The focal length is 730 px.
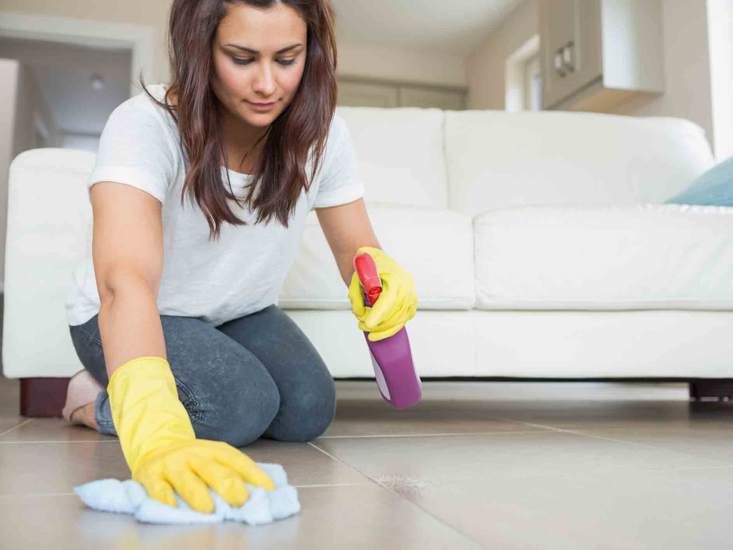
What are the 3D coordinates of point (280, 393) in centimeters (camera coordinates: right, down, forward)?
(-14, 20, 121)

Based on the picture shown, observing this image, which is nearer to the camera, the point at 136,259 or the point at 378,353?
the point at 136,259

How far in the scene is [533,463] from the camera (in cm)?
93

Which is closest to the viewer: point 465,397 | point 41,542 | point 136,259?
point 41,542

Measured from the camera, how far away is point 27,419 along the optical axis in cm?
151

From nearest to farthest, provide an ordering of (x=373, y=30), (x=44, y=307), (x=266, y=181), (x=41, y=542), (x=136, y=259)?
(x=41, y=542) < (x=136, y=259) < (x=266, y=181) < (x=44, y=307) < (x=373, y=30)

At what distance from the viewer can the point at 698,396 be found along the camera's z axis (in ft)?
7.24

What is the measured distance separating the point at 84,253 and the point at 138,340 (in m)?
0.84

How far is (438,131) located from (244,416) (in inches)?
59.7

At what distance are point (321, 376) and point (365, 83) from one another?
16.4 ft

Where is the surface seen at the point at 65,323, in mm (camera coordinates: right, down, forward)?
(-620, 99, 1520)

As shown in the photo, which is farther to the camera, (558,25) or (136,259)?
(558,25)

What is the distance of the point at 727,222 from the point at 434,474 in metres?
1.04

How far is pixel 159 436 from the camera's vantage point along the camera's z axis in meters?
0.69

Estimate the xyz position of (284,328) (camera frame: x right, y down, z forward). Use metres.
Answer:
(-0.15, 0.09, 1.29)

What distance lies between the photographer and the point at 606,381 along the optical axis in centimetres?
158

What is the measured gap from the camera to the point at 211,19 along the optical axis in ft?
2.85

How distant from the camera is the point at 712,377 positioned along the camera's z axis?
1523mm

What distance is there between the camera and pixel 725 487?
2.54 feet

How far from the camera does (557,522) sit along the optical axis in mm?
617

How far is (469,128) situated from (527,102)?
303 cm

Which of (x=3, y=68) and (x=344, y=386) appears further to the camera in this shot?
(x=3, y=68)

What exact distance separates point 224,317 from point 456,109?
524 cm
